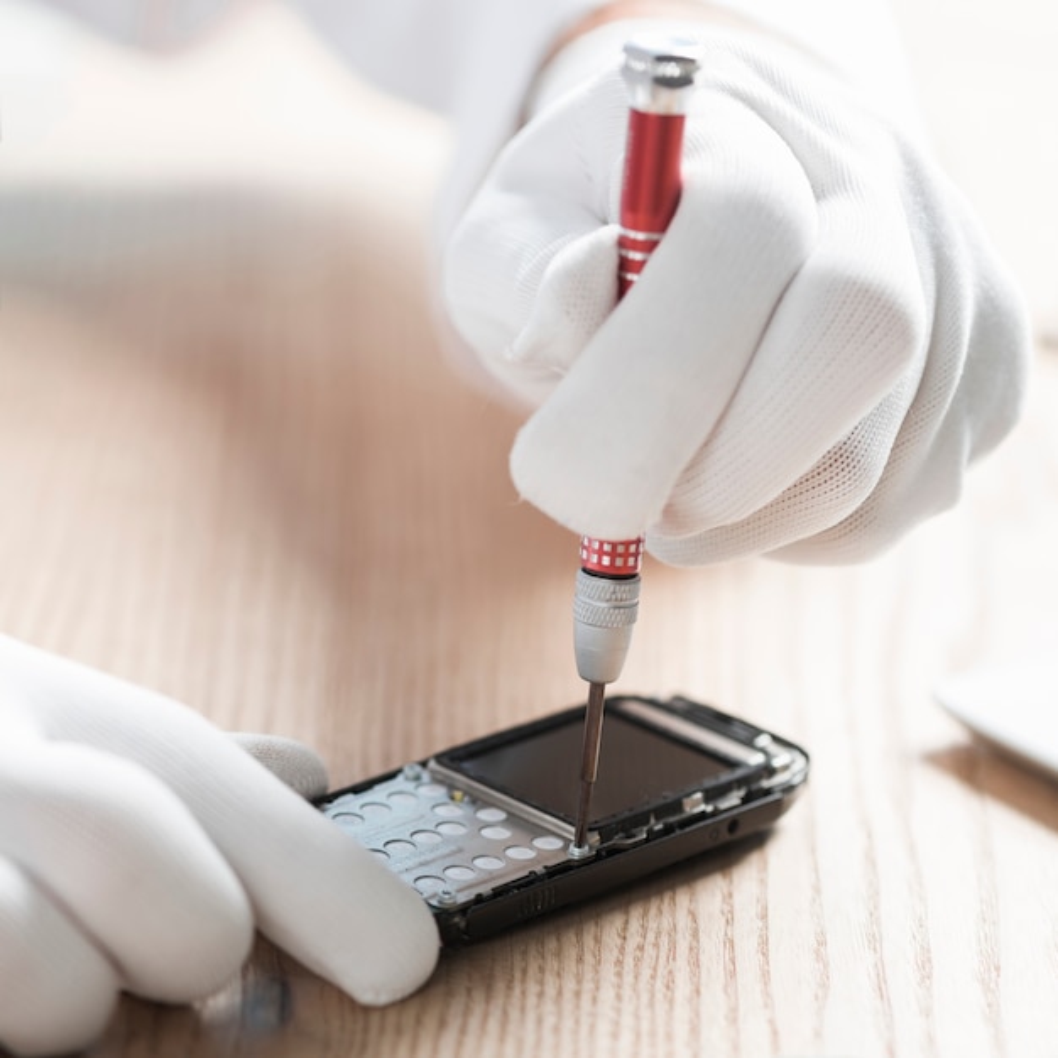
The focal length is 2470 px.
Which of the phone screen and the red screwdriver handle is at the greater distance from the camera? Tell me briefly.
the phone screen

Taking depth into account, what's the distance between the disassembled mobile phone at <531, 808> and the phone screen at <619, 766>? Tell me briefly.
That's roughly 0.9 in.

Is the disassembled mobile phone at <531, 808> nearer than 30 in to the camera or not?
yes

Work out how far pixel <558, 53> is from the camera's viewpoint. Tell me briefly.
Roughly 21.4 in.

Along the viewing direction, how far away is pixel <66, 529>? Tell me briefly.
Depth: 22.4 in.

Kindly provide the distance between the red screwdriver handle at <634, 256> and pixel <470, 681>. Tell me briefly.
I'd say 6.1 in.

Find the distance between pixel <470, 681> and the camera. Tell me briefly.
That's 19.8 in.

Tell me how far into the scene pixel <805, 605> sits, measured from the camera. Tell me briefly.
Approximately 21.8 in.

